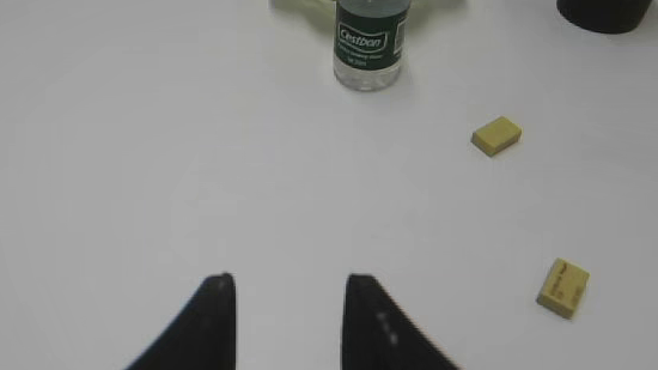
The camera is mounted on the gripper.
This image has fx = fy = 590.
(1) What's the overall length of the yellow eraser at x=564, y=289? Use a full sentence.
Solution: The longest visible dimension of the yellow eraser at x=564, y=289 is 3.2 cm.
